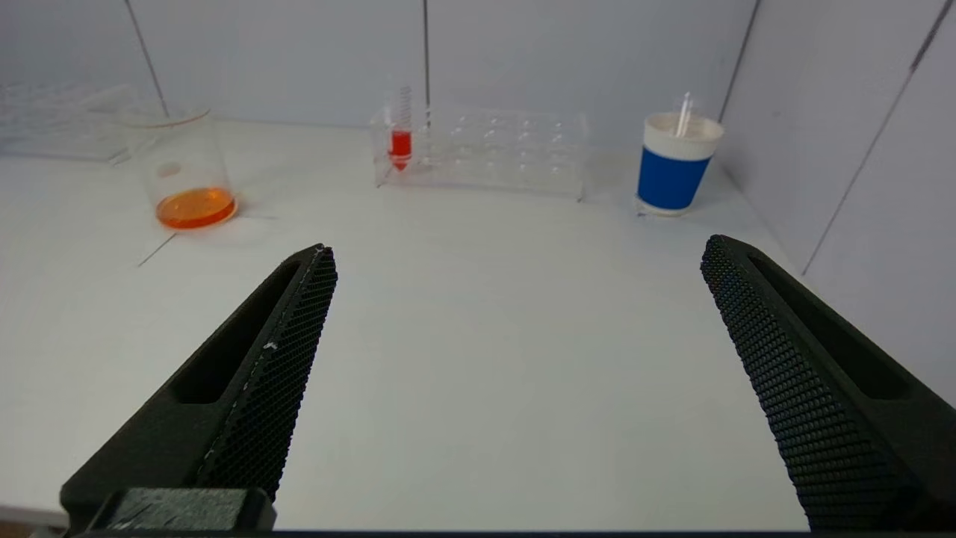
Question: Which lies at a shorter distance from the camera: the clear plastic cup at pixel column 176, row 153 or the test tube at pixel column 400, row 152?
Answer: clear plastic cup

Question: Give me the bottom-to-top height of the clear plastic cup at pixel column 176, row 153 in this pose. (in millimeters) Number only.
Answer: 104

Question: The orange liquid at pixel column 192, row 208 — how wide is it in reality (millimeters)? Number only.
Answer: 36

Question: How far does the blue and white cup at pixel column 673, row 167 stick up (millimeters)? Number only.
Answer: 87

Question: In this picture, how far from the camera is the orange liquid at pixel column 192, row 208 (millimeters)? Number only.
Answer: 463

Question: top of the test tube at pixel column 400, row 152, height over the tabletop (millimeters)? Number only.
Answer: 100

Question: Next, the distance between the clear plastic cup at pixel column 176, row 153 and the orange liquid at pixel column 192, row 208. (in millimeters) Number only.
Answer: 56

